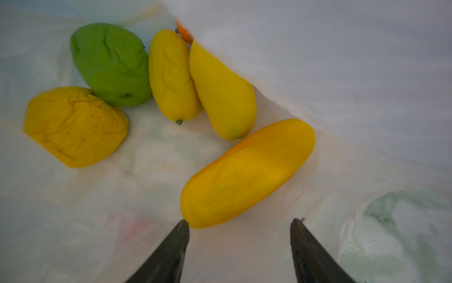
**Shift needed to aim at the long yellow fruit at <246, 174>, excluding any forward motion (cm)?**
right 0.8 centimetres / up 1.0 centimetres

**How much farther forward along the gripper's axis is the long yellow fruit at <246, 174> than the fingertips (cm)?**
3.3 centimetres

